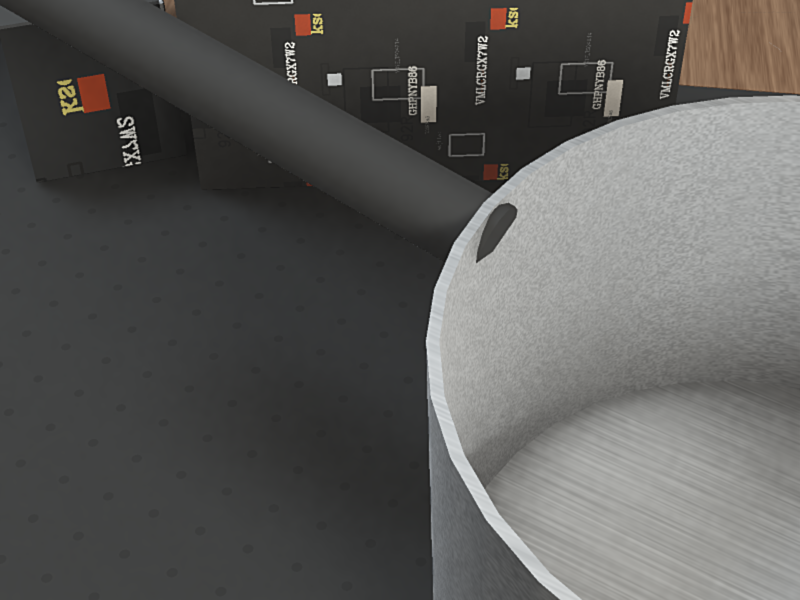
- Which is closest to the camera between the spot at pixel (271,14) and the spot at pixel (455,368)? Reply in plain English.
- From the camera's viewpoint, the closer of the spot at pixel (271,14) and the spot at pixel (455,368) is the spot at pixel (455,368).
- How far does the spot at pixel (692,350) lie from the point of view of this shot? Measure in centimetres. Reply in plain English.
- Seen from the camera, the spot at pixel (692,350) lies at a depth of 43.2 cm.
- Hey, which is nearer the camera, the spot at pixel (76,71) or the spot at pixel (409,205)? Reply in plain English.
- Between the spot at pixel (76,71) and the spot at pixel (409,205), the one closer to the camera is the spot at pixel (409,205).
